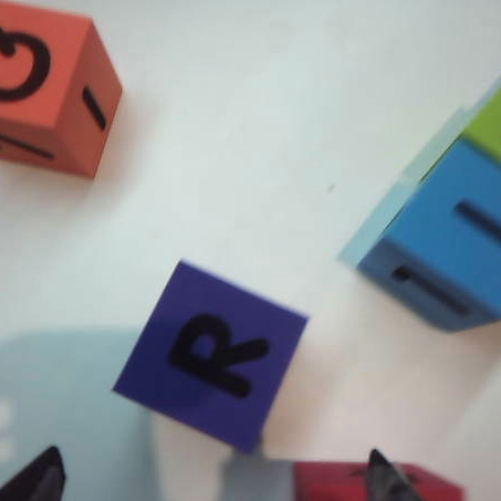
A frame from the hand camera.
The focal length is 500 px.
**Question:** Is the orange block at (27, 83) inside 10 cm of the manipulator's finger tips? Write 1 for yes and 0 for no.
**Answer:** 0

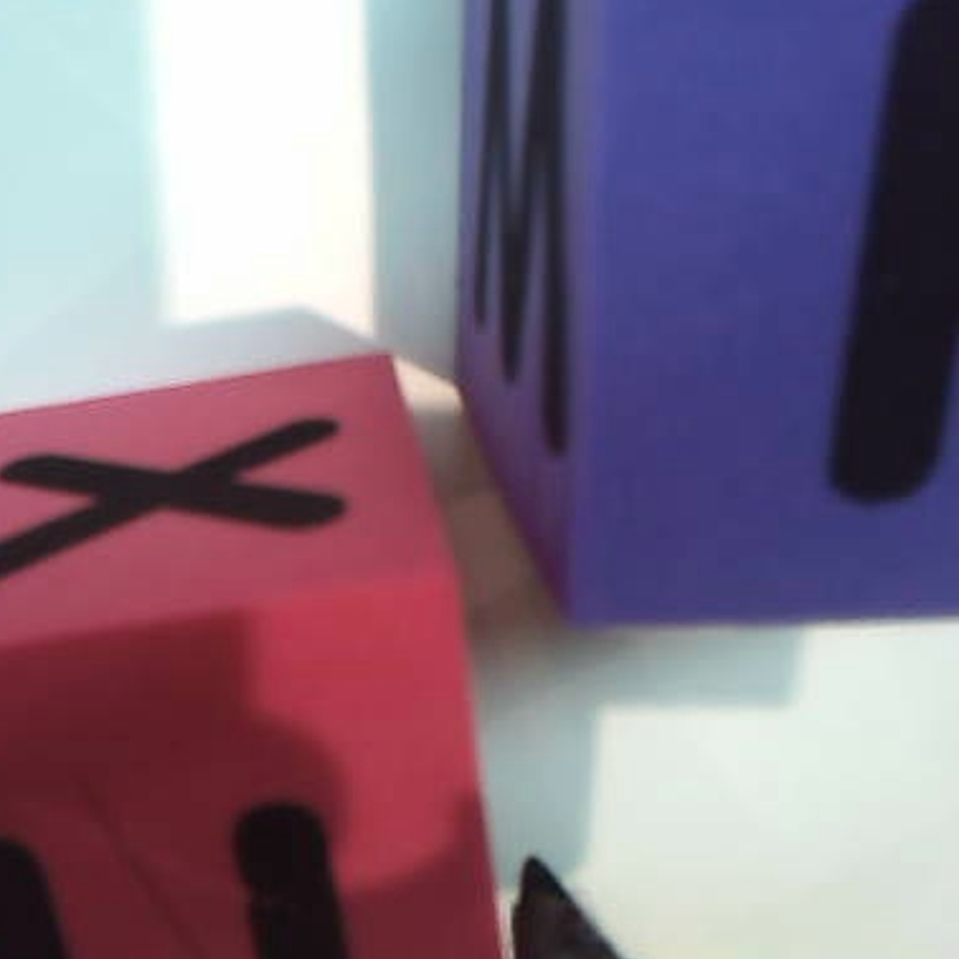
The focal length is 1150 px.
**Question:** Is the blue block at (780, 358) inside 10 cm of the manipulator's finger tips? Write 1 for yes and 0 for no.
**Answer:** 1

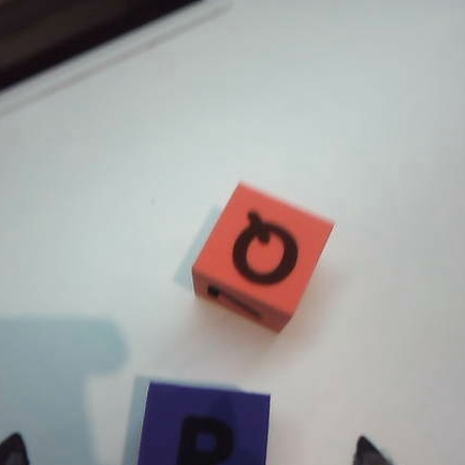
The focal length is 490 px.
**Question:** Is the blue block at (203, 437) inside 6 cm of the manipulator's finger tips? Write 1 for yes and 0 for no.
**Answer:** 0

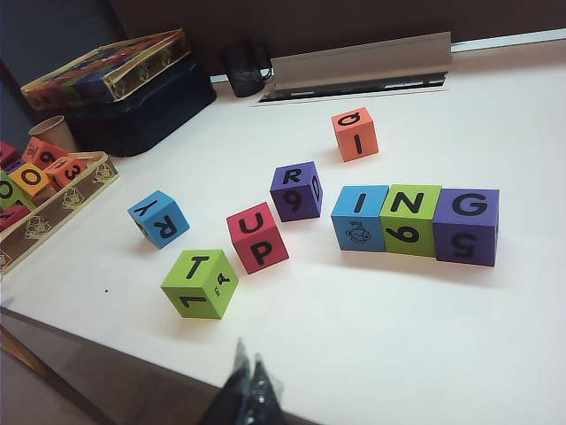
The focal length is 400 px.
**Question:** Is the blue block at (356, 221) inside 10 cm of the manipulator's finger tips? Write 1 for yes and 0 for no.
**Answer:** 0

